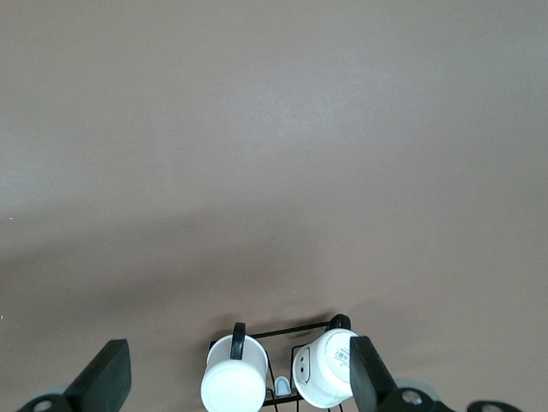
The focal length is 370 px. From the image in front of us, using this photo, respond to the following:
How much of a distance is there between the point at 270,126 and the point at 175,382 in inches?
18.37

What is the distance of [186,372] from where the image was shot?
64.1cm

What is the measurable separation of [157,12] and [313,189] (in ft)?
1.177

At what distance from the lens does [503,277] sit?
638mm

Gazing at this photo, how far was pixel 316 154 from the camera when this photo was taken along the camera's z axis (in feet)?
1.952

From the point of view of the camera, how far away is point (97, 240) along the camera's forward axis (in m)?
0.601

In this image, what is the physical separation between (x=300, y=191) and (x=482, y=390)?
491 mm

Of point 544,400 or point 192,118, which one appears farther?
point 544,400

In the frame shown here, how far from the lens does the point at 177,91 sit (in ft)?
1.874

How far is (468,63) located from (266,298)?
49.4 cm

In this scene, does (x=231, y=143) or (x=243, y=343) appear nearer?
(x=243, y=343)

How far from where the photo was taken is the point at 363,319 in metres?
0.640

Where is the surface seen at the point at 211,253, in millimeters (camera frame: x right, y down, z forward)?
(-103, 78, 612)

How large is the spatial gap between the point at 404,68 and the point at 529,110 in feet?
0.701

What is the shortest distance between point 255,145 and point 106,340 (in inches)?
16.38

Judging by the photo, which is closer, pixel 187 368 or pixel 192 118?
pixel 192 118

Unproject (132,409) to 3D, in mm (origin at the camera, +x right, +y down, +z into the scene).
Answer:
(-251, 360, 647)

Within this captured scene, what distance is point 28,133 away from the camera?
57.1cm

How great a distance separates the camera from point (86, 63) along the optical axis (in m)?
0.559

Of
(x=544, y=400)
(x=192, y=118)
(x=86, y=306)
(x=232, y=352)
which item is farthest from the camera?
(x=544, y=400)

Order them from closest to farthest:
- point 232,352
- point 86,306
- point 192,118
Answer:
point 232,352 → point 192,118 → point 86,306

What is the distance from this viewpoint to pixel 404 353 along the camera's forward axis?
653mm

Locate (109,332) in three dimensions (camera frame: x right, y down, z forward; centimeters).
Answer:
(-28.1, 21.5, 62.4)
